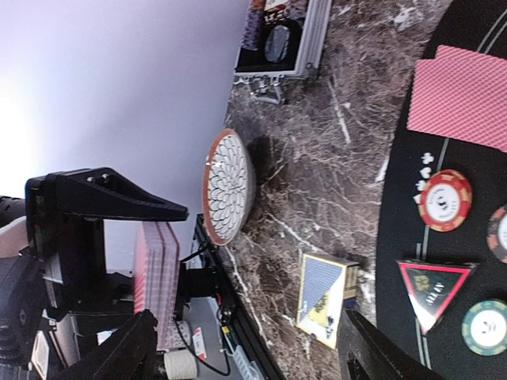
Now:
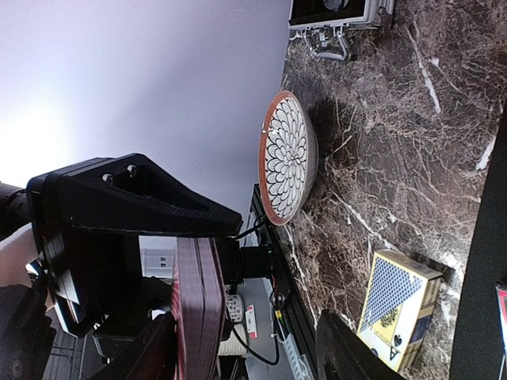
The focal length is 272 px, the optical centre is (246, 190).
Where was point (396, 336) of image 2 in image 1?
[329, 317]
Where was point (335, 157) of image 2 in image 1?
[269, 184]
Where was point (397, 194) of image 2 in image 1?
[319, 208]
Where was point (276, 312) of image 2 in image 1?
[223, 328]
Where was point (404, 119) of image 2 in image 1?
[323, 149]
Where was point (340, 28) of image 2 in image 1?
[276, 78]
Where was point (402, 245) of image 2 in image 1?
[325, 247]
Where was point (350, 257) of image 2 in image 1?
[285, 265]
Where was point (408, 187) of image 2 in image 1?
[327, 201]
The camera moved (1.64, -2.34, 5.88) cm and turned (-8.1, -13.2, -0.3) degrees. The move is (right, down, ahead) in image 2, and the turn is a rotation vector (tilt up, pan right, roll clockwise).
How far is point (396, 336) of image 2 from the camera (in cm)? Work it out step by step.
Match in image 1: (329, 317)
Lens distortion: too large to triangulate
Estimated depth ≈ 17.3 cm
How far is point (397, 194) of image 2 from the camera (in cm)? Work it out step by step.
Match in image 1: (319, 208)
Lens distortion: too large to triangulate
Estimated depth ≈ 21.4 cm
